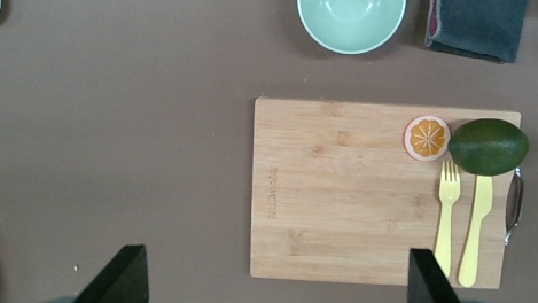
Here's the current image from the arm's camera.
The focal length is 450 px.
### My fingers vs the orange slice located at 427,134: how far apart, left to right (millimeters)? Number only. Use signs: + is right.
158

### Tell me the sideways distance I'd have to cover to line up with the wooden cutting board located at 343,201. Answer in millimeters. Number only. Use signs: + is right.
56

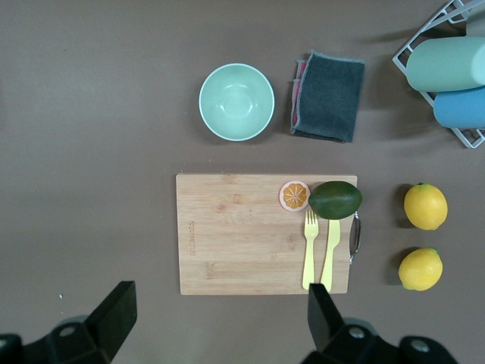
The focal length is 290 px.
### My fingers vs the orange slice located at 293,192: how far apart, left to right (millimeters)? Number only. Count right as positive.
104

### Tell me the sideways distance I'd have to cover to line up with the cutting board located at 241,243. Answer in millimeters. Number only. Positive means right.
9

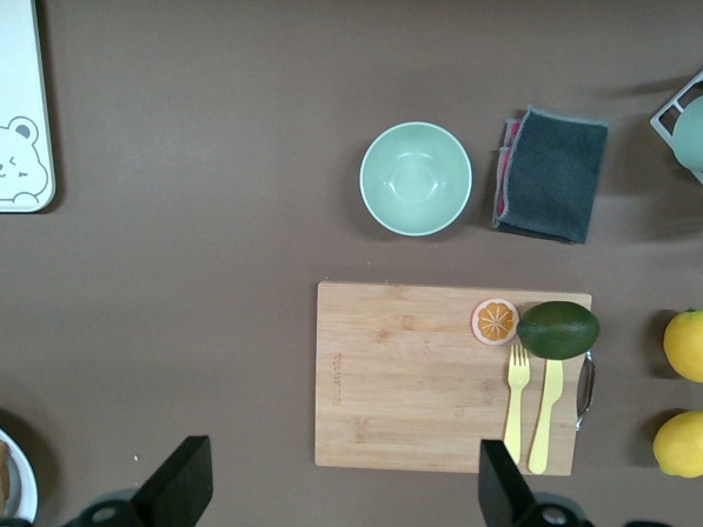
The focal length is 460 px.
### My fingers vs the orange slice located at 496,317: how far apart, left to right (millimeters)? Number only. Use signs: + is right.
155

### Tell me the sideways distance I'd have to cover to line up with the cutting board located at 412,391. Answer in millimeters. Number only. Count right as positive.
56

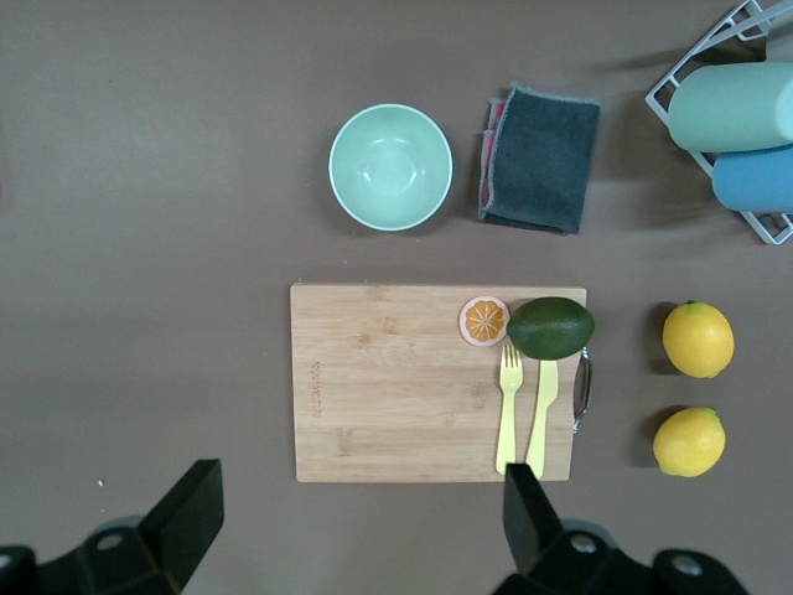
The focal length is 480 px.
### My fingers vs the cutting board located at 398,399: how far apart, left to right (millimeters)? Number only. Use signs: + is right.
13

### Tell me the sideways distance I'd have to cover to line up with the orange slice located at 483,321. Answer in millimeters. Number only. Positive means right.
108

